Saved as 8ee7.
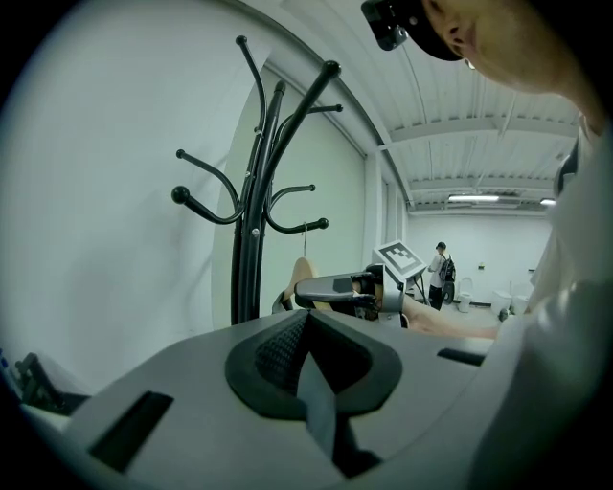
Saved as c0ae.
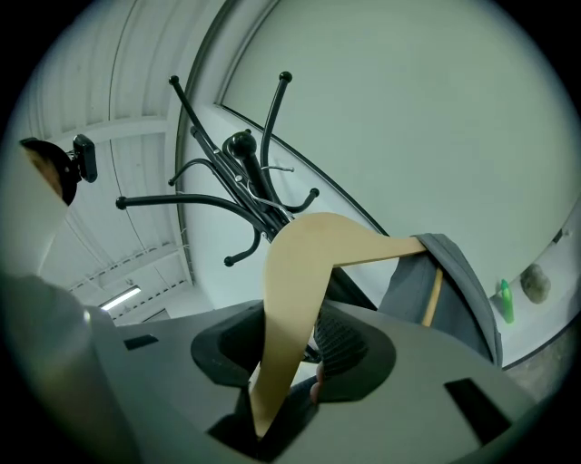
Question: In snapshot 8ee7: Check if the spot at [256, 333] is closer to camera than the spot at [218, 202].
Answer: yep

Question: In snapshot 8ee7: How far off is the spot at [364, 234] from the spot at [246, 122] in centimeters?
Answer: approx 158.4 centimeters

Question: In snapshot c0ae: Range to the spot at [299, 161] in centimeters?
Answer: Depth: 55.8 centimeters.

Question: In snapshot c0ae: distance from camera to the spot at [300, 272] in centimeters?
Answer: The camera is 9.9 centimeters from the spot at [300, 272].

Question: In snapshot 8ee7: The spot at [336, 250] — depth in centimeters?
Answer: 125.6 centimeters from the camera.

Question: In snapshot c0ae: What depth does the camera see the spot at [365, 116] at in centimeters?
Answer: Close to 38.3 centimeters.

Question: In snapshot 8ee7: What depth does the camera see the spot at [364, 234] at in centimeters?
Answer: Approximately 168.8 centimeters.

